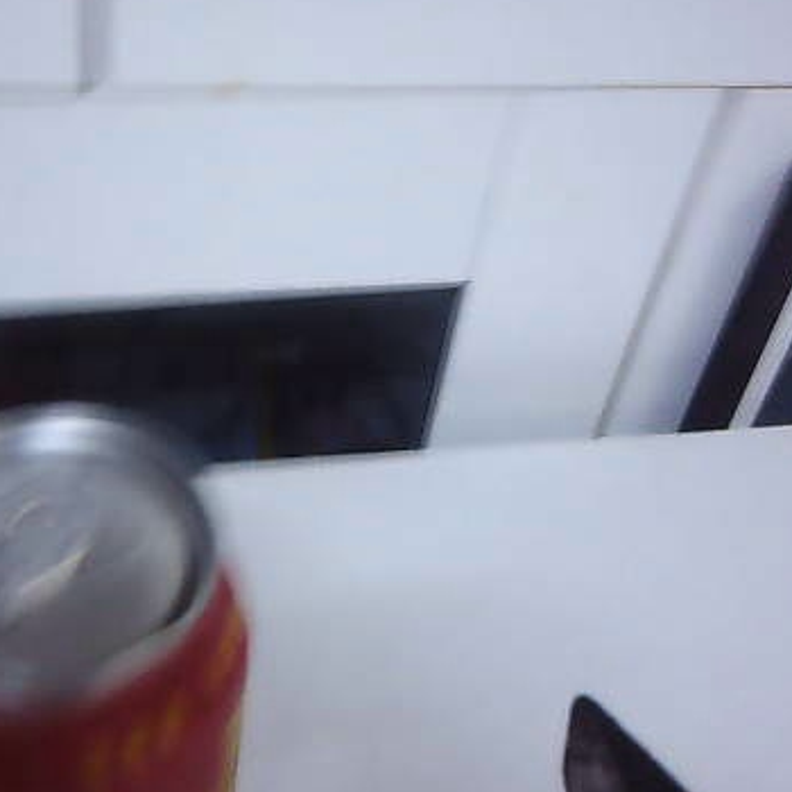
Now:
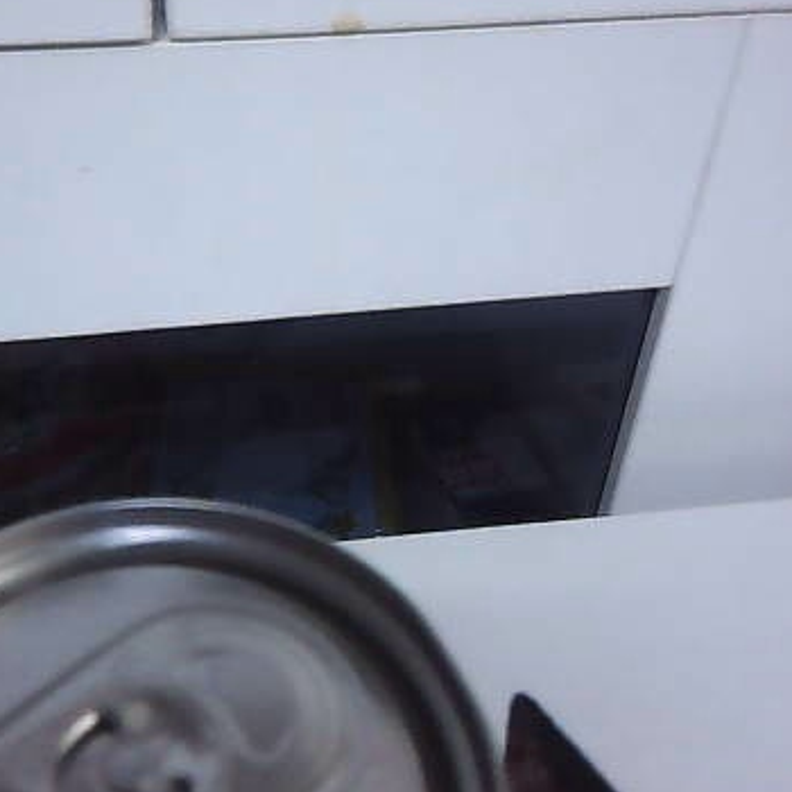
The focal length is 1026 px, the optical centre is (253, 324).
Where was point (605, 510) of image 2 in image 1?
[422, 451]
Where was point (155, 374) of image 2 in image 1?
[75, 339]
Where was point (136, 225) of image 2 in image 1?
[66, 226]
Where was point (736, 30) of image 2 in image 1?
[511, 101]
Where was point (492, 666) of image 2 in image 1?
[319, 556]
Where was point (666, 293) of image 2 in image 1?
[462, 288]
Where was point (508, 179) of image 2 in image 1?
[347, 201]
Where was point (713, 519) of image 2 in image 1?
[491, 456]
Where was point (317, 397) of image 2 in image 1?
[202, 359]
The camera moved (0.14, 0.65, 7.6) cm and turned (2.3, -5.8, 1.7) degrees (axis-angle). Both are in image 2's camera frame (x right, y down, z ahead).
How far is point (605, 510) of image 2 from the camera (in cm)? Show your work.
Same point in image 1: (422, 451)
Lens distortion: small
Corrected for the turn = (422, 451) rotated by (-2.3, 5.8, -1.7) degrees = (537, 490)
Shift in x = 537 - 605 = -68 px
Pixels from centre = 537 - 253 = 284 px
Depth = (focal length * move right - pixels from centre * move ahead) / shift = (1026 * 0.14 - 284 * 7.6) / (-68) = (143.64 - 2158.4) / (-68) = -2014.76 / (-68) = 29.6 cm
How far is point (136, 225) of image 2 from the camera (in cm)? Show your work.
Same point in image 1: (66, 226)
Lens distortion: small
Corrected for the turn = (66, 226) rotated by (-2.3, 5.8, -1.7) degrees = (170, 272)
Shift in y = 272 - 225 = 47 px
Pixels from centre = 272 - 324 = -52 px
Depth = (focal length * move down - pixels from centre * move ahead) / shift = (1026 * 0.65 - (-52) * 7.6) / 47 = (666.9 - (-395.2)) / 47 = 1062.1 / 47 = 22.6 cm
